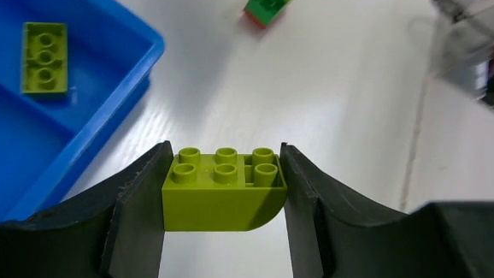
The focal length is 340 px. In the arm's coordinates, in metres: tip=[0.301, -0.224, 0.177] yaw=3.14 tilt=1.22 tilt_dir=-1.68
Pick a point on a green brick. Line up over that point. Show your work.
Green brick: pixel (226, 190)
Spot straight below the gripper: (226, 153)
Offset right in the image ≈ -0.005 m
Offset up in the image ≈ -0.018 m
Image right, in the arm's axes = (cos(yaw), sin(yaw)) = (cos(3.14), sin(3.14)) = (-1.000, 0.002)
Image up, in the arm's axes = (-sin(yaw), cos(yaw)) = (-0.002, -1.000)
Move = offset right × image right + offset up × image up = -0.005 × (-1.000, 0.002) + (-0.018) × (-0.002, -1.000) = (0.005, 0.018) m
New position = tip + move = (0.301, -0.224) + (0.005, 0.018) = (0.306, -0.206) m
Distance to move = √(0.005² + 0.018²) = 0.019 m
Already lined up (within 0.02 m)? 0.019 < 0.02, so yes
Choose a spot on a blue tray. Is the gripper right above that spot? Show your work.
Blue tray: pixel (30, 147)
Spot straight below the gripper: (226, 153)
Offset right in the image ≈ -0.129 m
Offset up in the image ≈ 0.034 m
Image right, in the arm's axes = (cos(yaw), sin(yaw)) = (cos(3.14), sin(3.14)) = (-1.000, 0.002)
Image up, in the arm's axes = (-sin(yaw), cos(yaw)) = (-0.002, -1.000)
Move = offset right × image right + offset up × image up = -0.129 × (-1.000, 0.002) + 0.034 × (-0.002, -1.000) = (0.129, -0.034) m
New position = tip + move = (0.301, -0.224) + (0.129, -0.034) = (0.430, -0.258) m
Distance to move = √(0.129² + (-0.034)²) = 0.133 m
Lined up (within 0.02 m)? 0.133 ≥ 0.02, so no
